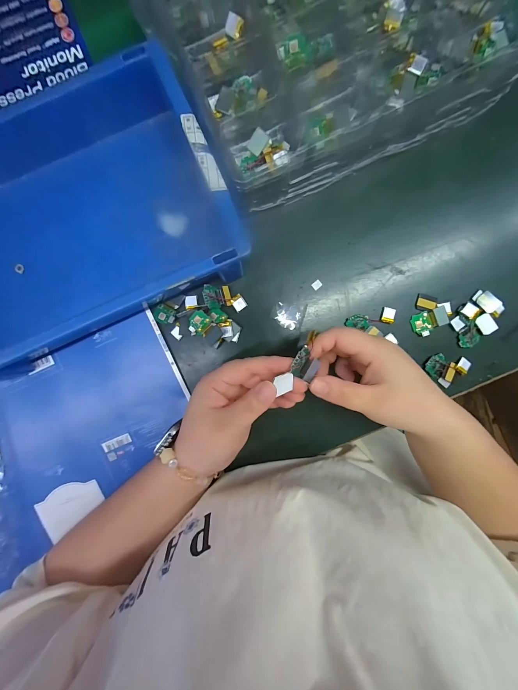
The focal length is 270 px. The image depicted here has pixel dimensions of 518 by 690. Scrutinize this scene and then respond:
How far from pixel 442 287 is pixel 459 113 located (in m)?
0.170

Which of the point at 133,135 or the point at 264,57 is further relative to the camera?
the point at 133,135

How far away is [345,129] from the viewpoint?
24.4 cm

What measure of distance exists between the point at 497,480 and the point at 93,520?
1.262 feet

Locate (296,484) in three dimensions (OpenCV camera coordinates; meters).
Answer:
(0.033, 0.124, 0.239)

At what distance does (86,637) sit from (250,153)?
1.315 ft

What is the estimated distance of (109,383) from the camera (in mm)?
309

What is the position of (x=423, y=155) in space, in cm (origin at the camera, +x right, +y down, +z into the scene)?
(17.9, -20.6, 29.3)

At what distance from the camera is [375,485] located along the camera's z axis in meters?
0.250

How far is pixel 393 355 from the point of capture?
0.726 ft

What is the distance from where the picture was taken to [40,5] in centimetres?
30.1

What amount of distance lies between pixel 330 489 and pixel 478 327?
0.244 meters

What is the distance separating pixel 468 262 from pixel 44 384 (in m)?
0.495

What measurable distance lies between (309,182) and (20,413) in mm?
401

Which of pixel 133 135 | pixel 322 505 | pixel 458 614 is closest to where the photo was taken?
pixel 458 614

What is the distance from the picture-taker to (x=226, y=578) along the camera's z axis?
170mm

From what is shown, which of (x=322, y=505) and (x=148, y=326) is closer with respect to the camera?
(x=322, y=505)

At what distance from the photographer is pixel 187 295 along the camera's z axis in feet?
0.981

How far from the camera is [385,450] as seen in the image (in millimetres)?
361

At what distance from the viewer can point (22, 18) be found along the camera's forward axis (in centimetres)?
30.3

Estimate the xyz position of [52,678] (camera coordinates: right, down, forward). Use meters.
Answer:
(-0.122, 0.197, 0.159)

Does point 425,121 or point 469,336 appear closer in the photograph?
point 425,121

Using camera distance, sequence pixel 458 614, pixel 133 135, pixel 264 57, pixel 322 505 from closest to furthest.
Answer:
pixel 458 614, pixel 322 505, pixel 264 57, pixel 133 135
